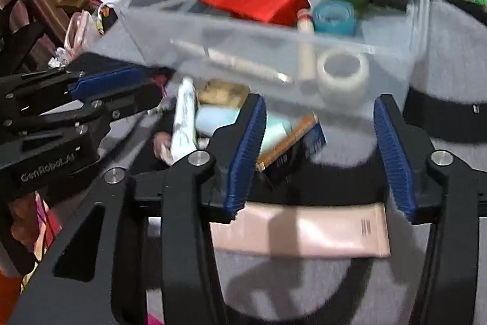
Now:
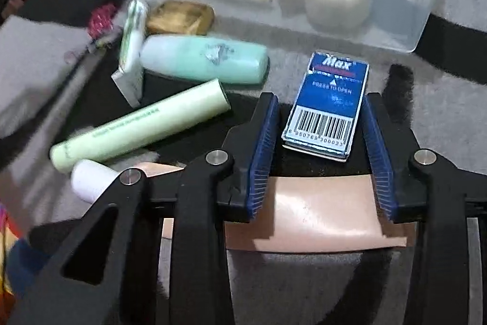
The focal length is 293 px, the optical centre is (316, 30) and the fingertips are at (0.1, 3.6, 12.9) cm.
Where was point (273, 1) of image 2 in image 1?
[294, 83]
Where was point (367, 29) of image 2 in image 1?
[364, 105]
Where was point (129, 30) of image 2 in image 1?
[184, 101]
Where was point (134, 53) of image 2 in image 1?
[190, 120]
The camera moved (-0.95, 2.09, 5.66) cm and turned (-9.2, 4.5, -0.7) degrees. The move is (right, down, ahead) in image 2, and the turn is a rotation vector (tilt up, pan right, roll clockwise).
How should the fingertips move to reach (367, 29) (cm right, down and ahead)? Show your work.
Same point in image 1: (364, 105)
Lens distortion: small
Corrected for the turn = (364, 105) rotated by (9.2, -4.5, 0.7) degrees = (339, 56)
Shift in x = 339 - 367 = -28 px
Pixels from centre = 339 - 316 = 23 px
Depth = (focal length × move right - pixels from centre × move ahead) / shift = (293 × (-0.95) - 23 × 5.66) / (-28) = (-278.35 - 130.18) / (-28) = -408.53 / (-28) = 14.6 cm
Right of the camera = (x - centre x) × depth / focal length = (367 - 316) × 14.6 / 293 = 2.5 cm
Down from the camera = (y - centre y) × depth / focal length = (29 - 30) × 14.6 / 293 = 0.0 cm
Offset = (right, down, depth) - fingertips = (2.5, 0.0, 14.6) - (0.1, 3.6, 12.9) = (2.4, -3.6, 1.7) cm
Between the fingers? no
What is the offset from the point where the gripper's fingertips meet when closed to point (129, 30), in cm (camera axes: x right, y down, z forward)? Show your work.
Same point in image 1: (184, 101)
Lens distortion: too large to triangulate
Depth by eye ≈ 14.8 cm
Right of the camera ≈ -11.1 cm
Down from the camera ≈ 0.0 cm
Offset = (right, down, depth) - fingertips = (-11.1, 0.0, 14.8) - (0.1, 3.6, 12.9) = (-11.2, -3.6, 1.9) cm
Between the fingers? no
